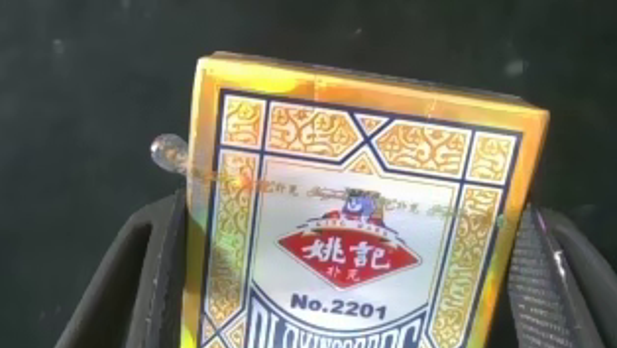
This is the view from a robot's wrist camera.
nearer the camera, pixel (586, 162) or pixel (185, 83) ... Pixel (586, 162)
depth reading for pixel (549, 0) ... 0.190 metres
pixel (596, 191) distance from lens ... 0.176 metres
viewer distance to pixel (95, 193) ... 0.278 metres
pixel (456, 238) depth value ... 0.129 metres
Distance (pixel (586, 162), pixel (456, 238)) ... 0.070 metres
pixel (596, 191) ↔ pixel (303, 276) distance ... 0.093 metres
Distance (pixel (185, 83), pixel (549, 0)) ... 0.137 metres
